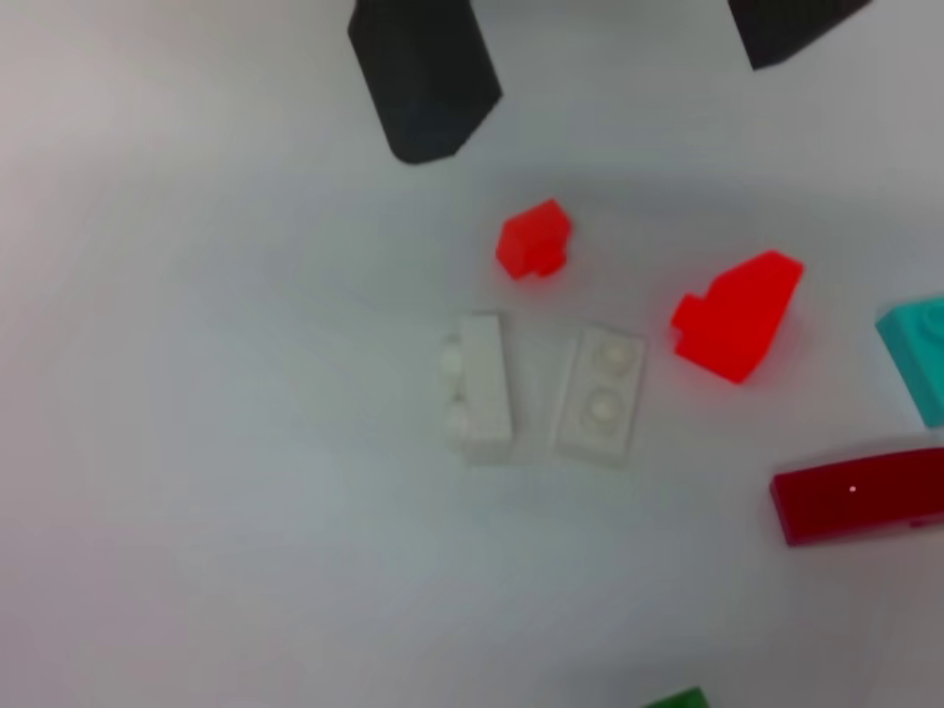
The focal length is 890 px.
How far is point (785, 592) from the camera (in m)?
0.201
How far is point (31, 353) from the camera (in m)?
0.203
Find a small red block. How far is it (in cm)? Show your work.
Pixel: (531, 239)
Opposite edges: (499, 261), (571, 227)
Span in pixels = √((571 − 499)² + (261 − 227)²) = 80 px
Real span ≈ 2.0 cm
Distance from the camera = focal length × real span / span in pixels = 890 × 2.0 / 80 = 22.2 cm
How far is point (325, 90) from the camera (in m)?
0.245
